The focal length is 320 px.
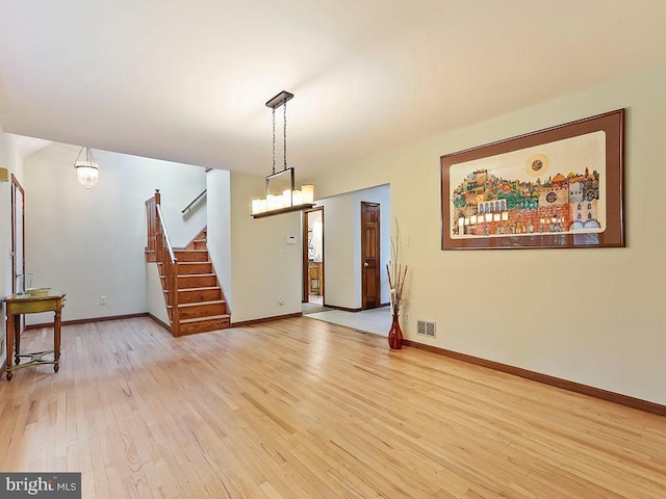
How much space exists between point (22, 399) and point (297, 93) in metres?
3.53

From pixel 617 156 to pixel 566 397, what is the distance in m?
2.05

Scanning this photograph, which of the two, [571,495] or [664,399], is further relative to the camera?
[664,399]

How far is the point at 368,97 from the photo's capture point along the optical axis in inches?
113

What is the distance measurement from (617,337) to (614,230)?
878 mm

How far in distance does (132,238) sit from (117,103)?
4.25m

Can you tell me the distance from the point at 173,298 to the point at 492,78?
16.0 ft

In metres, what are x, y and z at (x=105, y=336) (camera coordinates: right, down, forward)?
(-3.51, 1.34, 4.96)

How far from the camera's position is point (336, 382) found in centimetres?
308

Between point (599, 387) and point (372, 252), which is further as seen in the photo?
point (372, 252)

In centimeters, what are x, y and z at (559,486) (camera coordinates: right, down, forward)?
(120, 125, 170)

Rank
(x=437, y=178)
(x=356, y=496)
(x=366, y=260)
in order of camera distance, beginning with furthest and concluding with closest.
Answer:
(x=366, y=260)
(x=437, y=178)
(x=356, y=496)

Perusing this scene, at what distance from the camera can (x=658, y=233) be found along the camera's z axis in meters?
2.45

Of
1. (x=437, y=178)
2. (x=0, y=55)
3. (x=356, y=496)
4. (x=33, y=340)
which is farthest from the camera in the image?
(x=33, y=340)

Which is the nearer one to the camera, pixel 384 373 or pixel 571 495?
pixel 571 495

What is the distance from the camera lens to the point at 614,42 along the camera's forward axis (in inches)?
83.7

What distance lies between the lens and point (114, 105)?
2.92 metres

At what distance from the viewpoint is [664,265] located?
2.43 metres

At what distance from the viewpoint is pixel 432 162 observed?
3.97 metres

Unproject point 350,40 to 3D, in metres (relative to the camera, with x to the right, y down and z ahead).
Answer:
(0.11, -1.36, 2.08)

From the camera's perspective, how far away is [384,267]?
7.32m

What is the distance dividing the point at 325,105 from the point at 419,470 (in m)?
2.93

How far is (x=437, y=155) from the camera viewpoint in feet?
12.8
